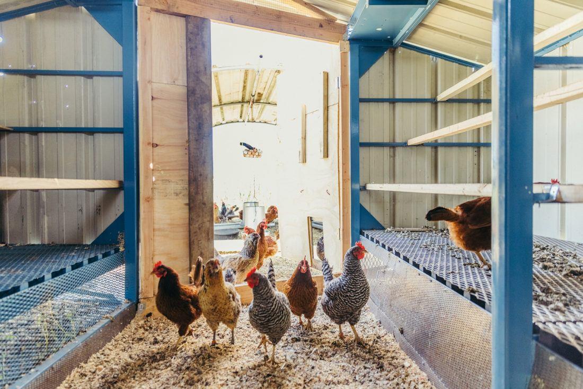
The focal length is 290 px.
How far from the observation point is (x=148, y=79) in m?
2.31

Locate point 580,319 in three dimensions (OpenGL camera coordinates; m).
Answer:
(0.96, -0.42, -0.96)

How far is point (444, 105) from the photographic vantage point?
3166mm

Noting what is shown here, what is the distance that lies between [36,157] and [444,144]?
3.80m

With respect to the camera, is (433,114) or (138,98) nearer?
(138,98)

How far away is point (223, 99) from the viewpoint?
6.68m

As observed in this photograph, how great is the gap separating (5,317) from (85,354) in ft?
1.90

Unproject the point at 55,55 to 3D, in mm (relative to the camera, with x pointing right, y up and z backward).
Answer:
(-1875, 1105, -2293)

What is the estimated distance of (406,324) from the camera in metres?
1.88

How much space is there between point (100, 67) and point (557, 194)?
2928mm

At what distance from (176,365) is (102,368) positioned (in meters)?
0.40

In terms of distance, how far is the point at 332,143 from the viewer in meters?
3.26

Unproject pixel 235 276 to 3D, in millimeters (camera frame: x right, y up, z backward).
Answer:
(-486, -711, -2508)

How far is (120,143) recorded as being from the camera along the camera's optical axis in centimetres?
235

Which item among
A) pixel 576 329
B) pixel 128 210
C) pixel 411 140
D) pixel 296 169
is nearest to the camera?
pixel 576 329

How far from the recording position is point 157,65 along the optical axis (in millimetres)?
2355

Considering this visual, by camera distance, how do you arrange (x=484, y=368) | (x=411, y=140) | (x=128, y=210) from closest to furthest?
1. (x=484, y=368)
2. (x=128, y=210)
3. (x=411, y=140)

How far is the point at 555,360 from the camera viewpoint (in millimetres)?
843

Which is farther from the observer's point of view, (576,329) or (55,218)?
(55,218)

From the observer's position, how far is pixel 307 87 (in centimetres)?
385

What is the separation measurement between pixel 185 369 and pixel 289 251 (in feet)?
8.84

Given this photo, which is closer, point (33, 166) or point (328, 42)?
point (33, 166)

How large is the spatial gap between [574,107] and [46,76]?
4.22m
